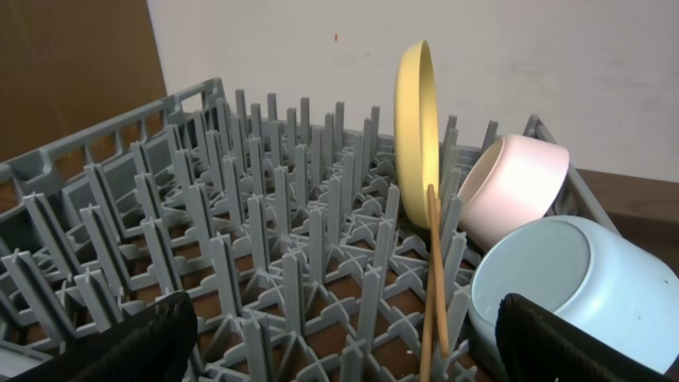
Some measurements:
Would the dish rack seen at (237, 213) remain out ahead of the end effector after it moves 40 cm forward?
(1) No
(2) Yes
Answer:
(1)
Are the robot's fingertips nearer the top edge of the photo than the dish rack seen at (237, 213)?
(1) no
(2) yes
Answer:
(1)
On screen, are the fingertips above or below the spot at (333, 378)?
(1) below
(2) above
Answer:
(2)
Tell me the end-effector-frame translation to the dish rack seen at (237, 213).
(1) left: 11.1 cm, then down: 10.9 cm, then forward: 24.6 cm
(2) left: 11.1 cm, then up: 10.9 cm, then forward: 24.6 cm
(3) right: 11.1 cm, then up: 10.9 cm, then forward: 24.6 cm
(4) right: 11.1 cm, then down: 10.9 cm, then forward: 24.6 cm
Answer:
(1)
